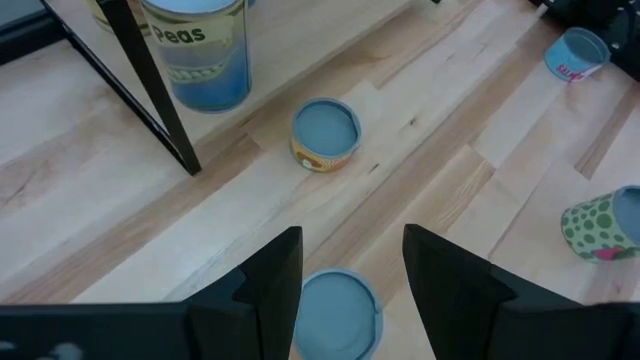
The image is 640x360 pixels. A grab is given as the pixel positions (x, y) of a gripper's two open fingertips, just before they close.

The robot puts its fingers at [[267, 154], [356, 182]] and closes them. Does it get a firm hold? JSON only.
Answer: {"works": false, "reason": "slips"}

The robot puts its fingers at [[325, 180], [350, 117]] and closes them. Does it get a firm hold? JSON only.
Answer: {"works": true}

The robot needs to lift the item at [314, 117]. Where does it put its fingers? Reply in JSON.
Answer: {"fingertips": [[280, 127], [362, 155]]}

